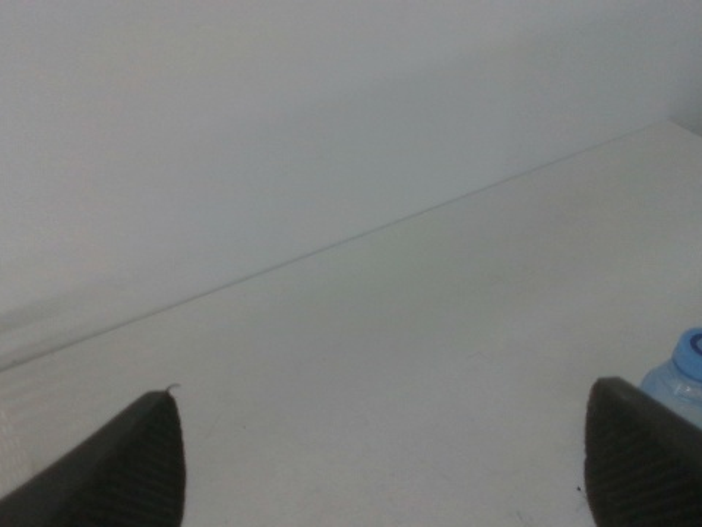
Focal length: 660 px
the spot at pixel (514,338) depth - 61.7 cm
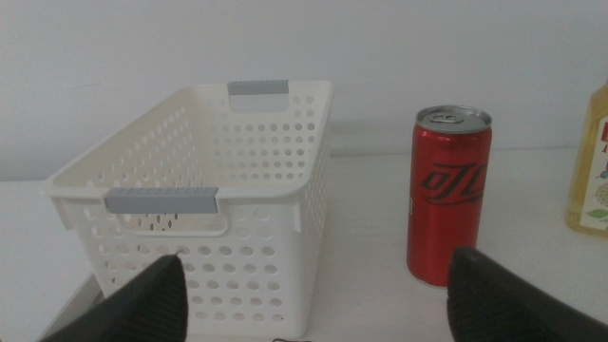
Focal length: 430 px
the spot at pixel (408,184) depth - 55.7 cm
